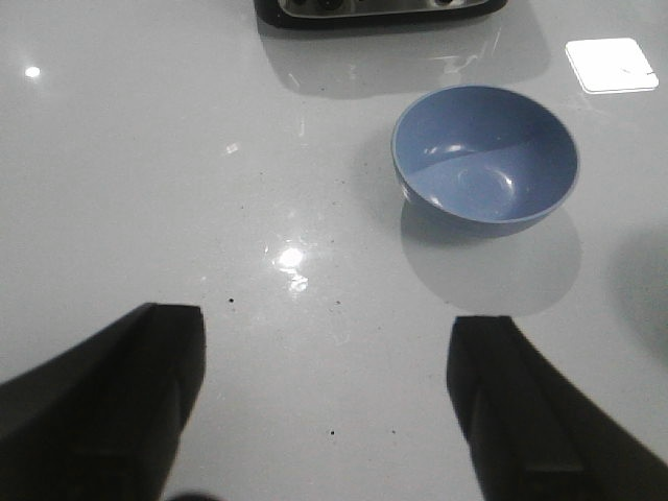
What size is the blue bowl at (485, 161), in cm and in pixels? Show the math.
Physical size: about 12.9 cm
Edge pixels: (395, 161), (577, 161)
Size in the image = 577 - 395 = 182 px
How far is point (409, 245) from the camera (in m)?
0.395
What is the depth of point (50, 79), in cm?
51.3
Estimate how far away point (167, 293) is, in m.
0.377
